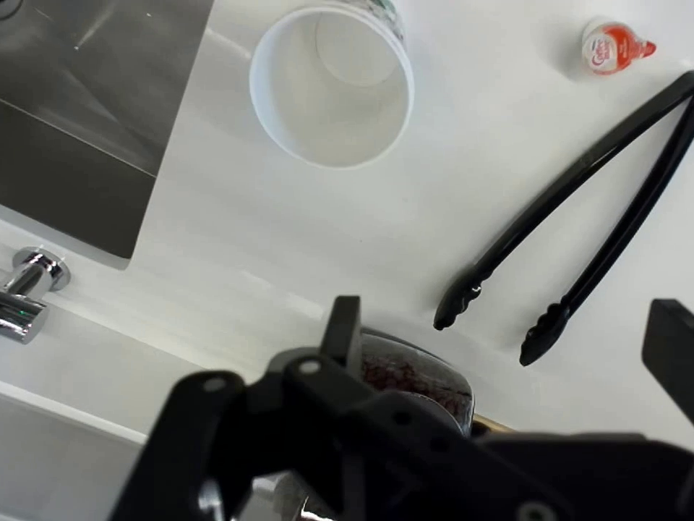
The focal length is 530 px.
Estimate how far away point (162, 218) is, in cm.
50.2
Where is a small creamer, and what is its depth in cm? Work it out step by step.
Location: (610, 49)
Edges: (586, 32), (631, 63)
Span in the image = √((631 - 586)² + (63 - 32)²) = 55 px
True span ≈ 3.7 cm
Distance = focal length × true span / span in the image = 530 × 3.7 / 55 = 35.7 cm
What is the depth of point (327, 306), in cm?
55.6
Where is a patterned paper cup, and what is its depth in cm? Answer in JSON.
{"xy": [332, 87], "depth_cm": 37.1}
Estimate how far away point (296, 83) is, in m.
0.33
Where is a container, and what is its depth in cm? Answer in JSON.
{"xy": [411, 369], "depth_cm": 50.2}
